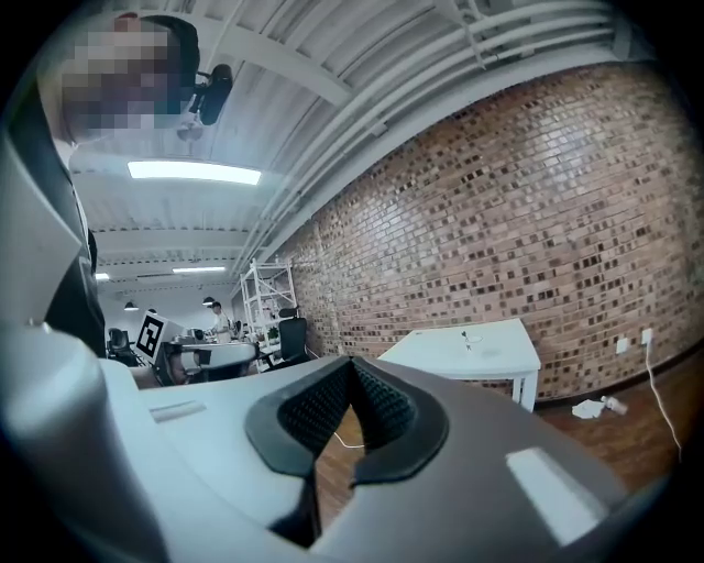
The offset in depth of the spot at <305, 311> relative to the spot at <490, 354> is 6 ft.
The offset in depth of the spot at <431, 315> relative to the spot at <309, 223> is -3 ft.
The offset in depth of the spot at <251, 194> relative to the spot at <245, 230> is -3 ft.
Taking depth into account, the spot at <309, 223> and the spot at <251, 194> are 4 ft apart.
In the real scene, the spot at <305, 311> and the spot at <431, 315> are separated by 6 ft, point to point.
